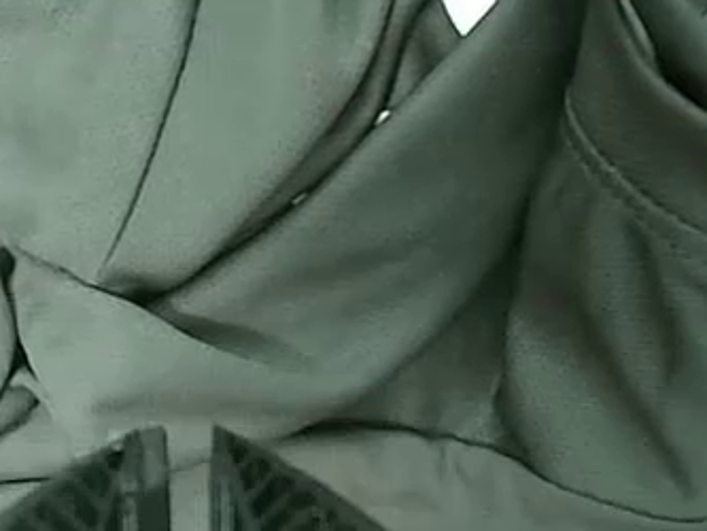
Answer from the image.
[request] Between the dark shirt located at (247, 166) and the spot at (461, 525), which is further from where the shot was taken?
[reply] spot at (461, 525)
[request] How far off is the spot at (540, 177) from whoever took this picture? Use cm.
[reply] 17.4
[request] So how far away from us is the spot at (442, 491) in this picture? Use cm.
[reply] 20.4
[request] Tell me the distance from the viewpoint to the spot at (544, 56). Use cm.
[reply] 16.8
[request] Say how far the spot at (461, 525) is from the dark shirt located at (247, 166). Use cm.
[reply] 9.0
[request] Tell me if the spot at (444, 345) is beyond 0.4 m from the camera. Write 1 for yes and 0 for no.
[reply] 0
